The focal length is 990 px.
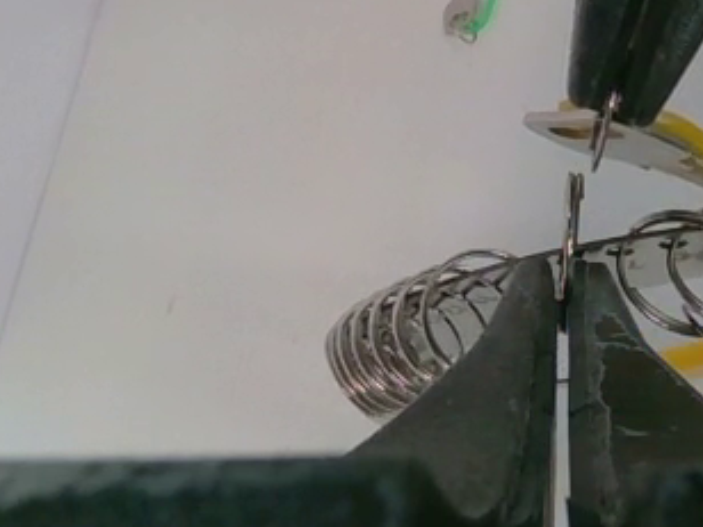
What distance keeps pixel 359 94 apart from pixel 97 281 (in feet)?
0.789

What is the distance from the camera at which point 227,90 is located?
2.175ft

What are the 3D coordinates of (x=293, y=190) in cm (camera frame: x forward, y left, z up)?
(60.1, 3.2, 4.4)

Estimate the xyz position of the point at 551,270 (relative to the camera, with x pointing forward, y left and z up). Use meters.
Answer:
(0.137, -0.028, -0.001)

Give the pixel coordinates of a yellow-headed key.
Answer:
[699, 153]

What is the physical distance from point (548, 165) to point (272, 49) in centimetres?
23.5

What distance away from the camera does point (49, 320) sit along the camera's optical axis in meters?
0.739

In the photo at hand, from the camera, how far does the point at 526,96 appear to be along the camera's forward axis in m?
0.494

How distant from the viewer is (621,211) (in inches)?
17.40

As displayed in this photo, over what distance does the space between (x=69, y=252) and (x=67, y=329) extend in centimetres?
5.5

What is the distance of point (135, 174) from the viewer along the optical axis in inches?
27.94

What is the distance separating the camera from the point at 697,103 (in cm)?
42.8

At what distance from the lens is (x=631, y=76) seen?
118 millimetres

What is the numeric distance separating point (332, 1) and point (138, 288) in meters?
0.223

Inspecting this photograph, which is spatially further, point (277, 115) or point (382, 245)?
point (277, 115)

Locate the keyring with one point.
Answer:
(393,345)

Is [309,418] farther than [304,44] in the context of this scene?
No

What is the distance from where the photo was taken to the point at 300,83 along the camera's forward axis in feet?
2.021

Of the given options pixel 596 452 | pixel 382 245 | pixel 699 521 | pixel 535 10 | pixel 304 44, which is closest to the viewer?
pixel 699 521
